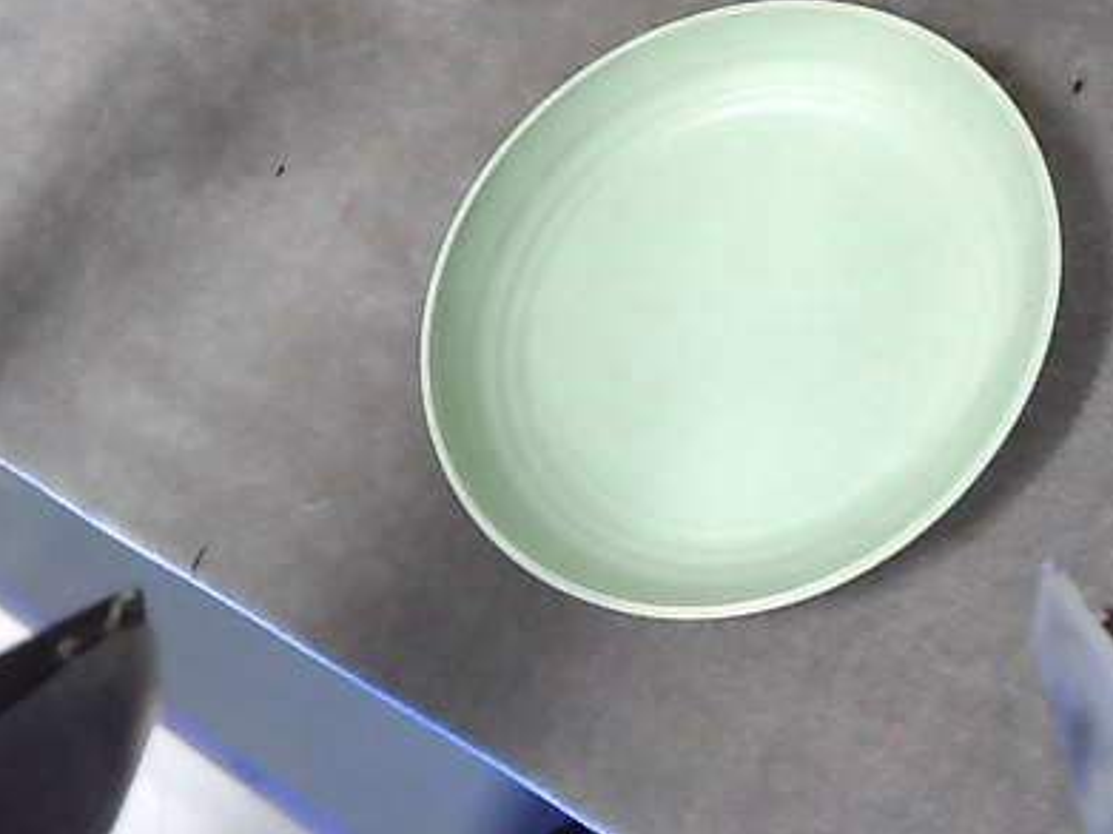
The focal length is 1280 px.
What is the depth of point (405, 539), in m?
0.424
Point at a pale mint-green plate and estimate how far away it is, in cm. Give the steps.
Position in the image: (741, 317)
Opposite edges: (502, 547), (981, 68)
Size in the image = sqrt((981 - 502)^2 + (547 - 68)^2) = 677 px
Physical size: about 19.8 cm
Depth = focal length * physical size / size in the image = 1280 * 19.8 / 677 = 37.4 cm
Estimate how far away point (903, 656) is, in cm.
34.3
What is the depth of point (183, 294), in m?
0.508
